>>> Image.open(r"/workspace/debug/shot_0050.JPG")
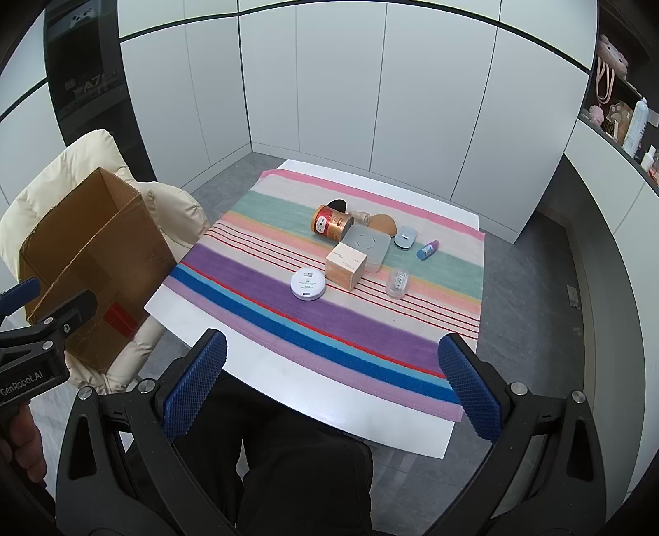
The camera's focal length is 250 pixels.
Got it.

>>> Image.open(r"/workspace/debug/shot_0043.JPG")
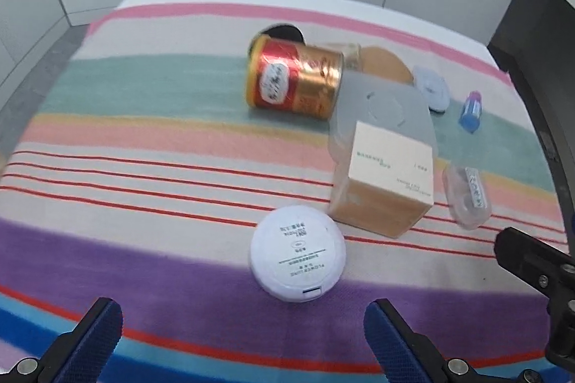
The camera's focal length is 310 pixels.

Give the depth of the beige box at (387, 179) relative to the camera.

approximately 145 millimetres

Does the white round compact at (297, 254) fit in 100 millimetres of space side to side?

yes

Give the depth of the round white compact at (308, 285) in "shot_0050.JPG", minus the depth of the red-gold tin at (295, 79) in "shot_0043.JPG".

212 millimetres

